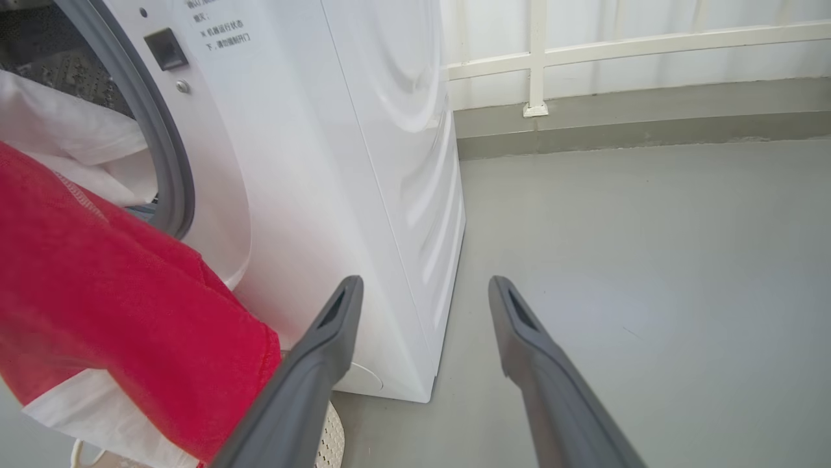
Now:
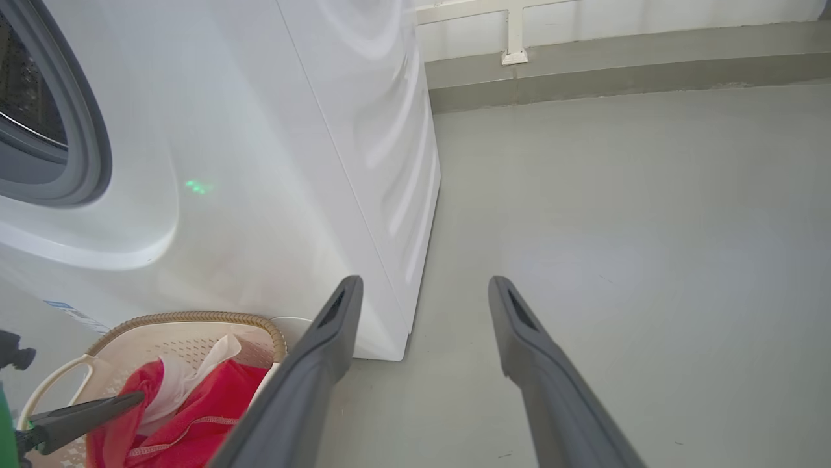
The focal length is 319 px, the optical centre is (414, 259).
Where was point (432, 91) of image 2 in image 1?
[459, 140]
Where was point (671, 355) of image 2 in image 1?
[695, 409]
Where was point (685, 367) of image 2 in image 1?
[710, 422]
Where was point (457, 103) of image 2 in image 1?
[482, 151]
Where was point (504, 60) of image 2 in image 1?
[525, 112]
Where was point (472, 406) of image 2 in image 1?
[497, 452]
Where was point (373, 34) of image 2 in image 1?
[417, 109]
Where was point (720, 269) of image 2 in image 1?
[743, 323]
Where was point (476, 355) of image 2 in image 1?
[501, 400]
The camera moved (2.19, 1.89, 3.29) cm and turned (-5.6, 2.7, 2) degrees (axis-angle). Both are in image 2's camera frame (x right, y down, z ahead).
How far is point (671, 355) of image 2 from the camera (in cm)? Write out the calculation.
Same point in image 1: (695, 409)
Lens distortion: too large to triangulate
Estimated depth ≈ 41.1 cm
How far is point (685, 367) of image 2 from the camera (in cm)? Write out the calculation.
Same point in image 1: (710, 422)
Lens distortion: too large to triangulate
Estimated depth ≈ 39.7 cm
